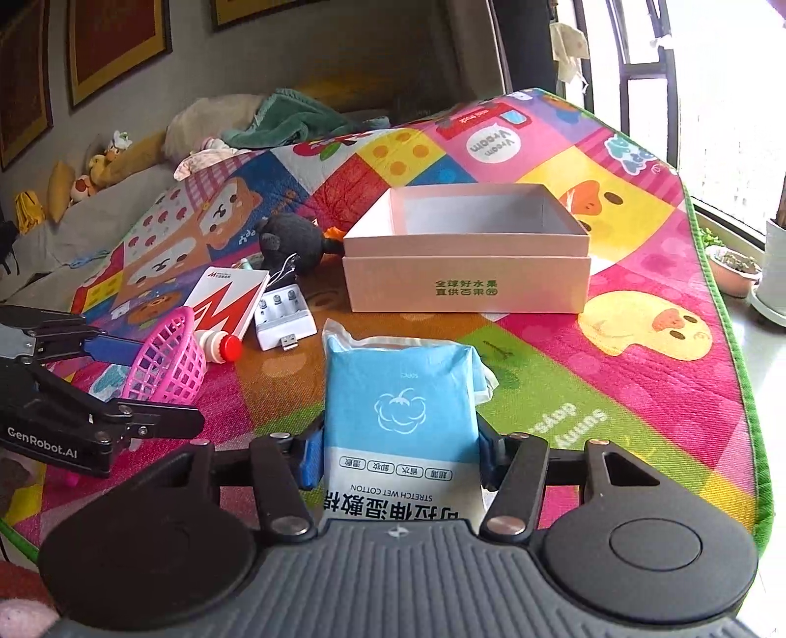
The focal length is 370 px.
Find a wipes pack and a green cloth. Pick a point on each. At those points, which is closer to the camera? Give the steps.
Wipes pack: at (402, 457), depth ~ 11.1 cm
Green cloth: at (288, 118), depth ~ 91.7 cm
Compare the depths: 11.1 < 91.7
Answer: wipes pack
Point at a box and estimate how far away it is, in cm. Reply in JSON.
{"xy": [448, 247], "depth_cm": 27.2}
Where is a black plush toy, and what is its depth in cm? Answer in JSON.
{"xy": [285, 233], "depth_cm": 37.5}
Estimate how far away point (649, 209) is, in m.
0.411
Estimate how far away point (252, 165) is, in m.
0.596
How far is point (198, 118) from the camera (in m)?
0.955
